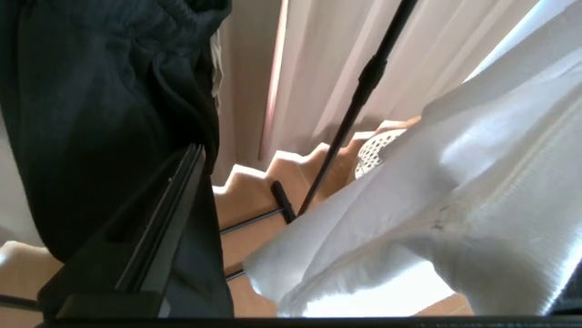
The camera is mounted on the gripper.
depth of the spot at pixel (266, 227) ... 117cm
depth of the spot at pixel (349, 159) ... 133cm
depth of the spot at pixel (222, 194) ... 121cm
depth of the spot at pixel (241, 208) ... 119cm
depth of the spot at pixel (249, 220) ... 115cm
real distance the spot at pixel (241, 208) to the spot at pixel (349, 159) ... 52cm
